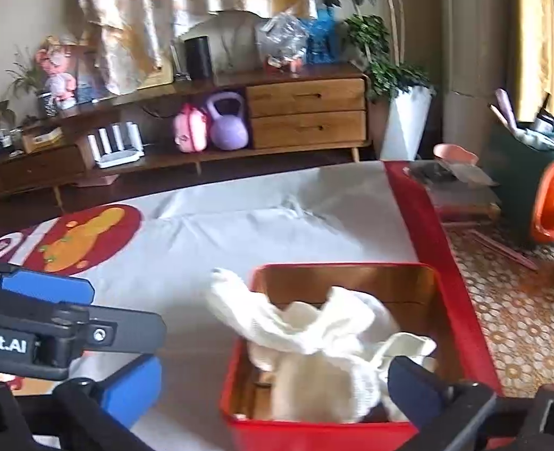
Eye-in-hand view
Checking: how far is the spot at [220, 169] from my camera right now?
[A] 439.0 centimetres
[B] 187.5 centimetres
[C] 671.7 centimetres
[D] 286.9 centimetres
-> [B] 187.5 centimetres
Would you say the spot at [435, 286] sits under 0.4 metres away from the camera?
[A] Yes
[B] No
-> [A] Yes
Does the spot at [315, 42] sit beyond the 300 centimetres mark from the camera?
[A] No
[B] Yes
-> [A] No
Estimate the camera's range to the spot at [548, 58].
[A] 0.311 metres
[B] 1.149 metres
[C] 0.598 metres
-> [B] 1.149 metres
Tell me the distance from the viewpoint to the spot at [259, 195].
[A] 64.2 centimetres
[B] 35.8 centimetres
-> [A] 64.2 centimetres
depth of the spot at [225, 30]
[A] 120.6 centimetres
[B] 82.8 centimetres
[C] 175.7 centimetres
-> [C] 175.7 centimetres
